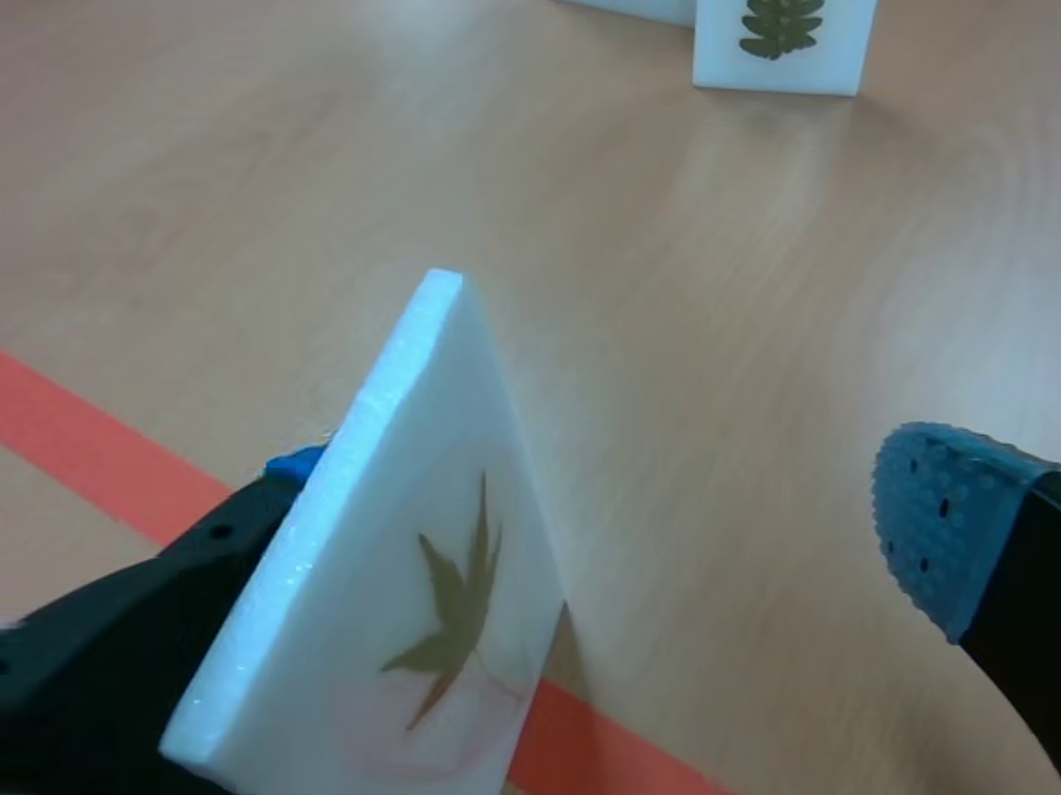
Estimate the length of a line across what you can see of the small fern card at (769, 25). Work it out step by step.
Physical span ≈ 6.2 cm
Opposite edges: (697, 22), (869, 30)
Span in pixels = √((869 - 697)² + (30 - 22)²) = 172 px
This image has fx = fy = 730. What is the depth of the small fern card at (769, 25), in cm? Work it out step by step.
Distance from the camera = focal length × physical span / span in pixels = 730 × 6.2 / 172 = 26.3 cm
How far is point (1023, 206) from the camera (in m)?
0.236
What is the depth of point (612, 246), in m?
0.227
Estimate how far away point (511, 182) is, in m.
0.247
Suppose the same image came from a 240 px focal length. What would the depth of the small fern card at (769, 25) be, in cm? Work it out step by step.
Distance from the camera = focal length × physical span / span in pixels = 240 × 6.2 / 172 = 8.7 cm
